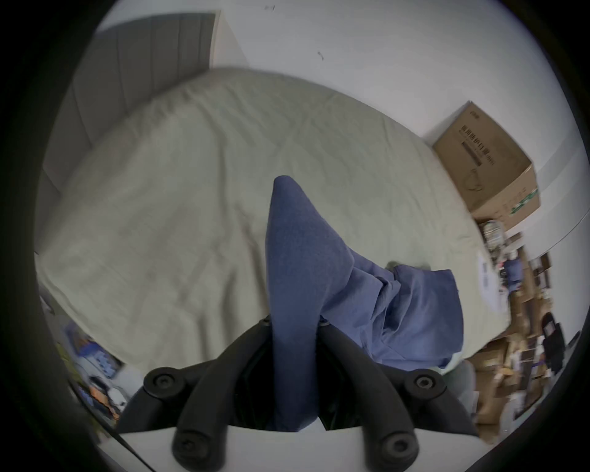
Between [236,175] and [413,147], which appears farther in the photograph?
[413,147]

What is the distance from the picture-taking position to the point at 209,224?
0.714 feet

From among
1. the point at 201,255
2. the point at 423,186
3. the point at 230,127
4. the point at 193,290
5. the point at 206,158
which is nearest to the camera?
the point at 193,290

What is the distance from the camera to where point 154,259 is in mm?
175

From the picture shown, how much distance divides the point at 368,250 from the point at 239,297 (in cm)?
21.1

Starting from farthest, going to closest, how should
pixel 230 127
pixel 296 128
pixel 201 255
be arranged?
pixel 296 128
pixel 230 127
pixel 201 255

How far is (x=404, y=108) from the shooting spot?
2.372 ft

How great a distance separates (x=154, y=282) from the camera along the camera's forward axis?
0.16 meters

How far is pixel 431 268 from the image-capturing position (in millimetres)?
306

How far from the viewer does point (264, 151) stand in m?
0.31

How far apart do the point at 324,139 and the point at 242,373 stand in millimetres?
456

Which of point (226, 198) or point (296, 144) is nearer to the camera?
point (226, 198)

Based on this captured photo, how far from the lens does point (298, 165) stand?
0.32m

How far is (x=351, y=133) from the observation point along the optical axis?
1.485 feet

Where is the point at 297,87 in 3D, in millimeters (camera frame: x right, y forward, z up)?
(8, 558, 627)

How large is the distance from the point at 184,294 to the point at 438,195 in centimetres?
75.4

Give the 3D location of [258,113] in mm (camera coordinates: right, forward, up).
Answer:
(-94, 370, 315)

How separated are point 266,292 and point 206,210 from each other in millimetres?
140

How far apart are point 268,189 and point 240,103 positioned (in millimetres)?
336

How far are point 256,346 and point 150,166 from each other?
1.122 feet

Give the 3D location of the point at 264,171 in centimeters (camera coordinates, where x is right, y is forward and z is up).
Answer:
(-5.3, 28.5, 11.2)

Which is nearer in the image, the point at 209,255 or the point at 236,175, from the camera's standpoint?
the point at 209,255

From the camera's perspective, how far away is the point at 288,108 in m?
0.43
